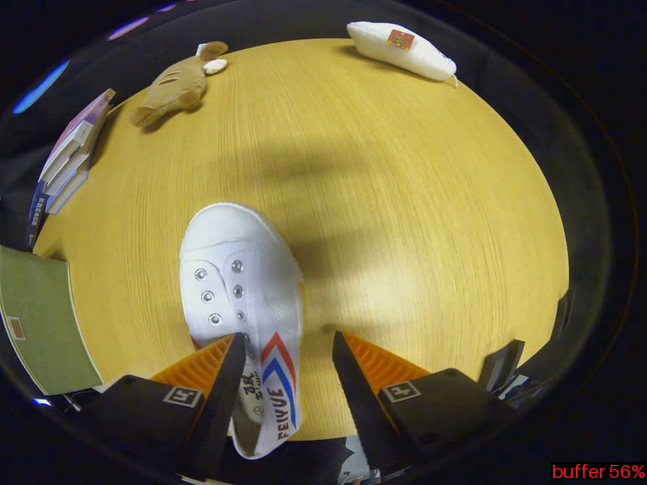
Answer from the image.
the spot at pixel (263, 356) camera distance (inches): 5
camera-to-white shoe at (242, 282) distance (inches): 5
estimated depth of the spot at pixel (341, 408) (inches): 6
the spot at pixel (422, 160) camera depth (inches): 7
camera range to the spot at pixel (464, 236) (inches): 7
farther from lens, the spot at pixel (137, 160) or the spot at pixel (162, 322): spot at pixel (137, 160)
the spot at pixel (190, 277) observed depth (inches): 5
